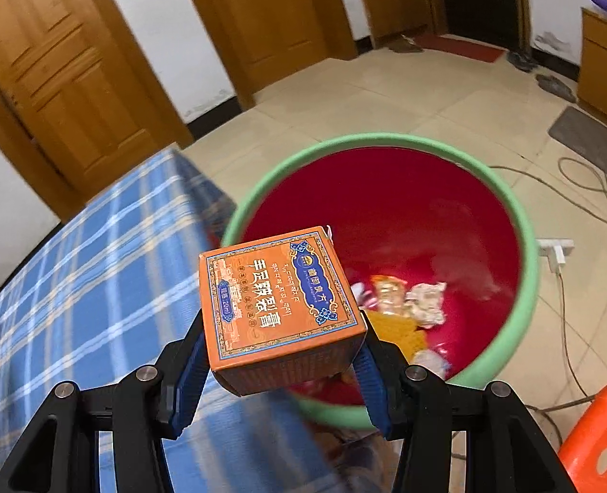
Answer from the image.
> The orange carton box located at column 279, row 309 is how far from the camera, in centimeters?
8.4
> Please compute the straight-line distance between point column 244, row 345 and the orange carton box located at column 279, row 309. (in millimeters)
15
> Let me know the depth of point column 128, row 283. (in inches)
8.4
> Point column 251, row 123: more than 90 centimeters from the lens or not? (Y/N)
Y
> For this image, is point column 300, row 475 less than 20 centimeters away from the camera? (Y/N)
Y
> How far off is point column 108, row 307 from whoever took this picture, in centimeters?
20.2
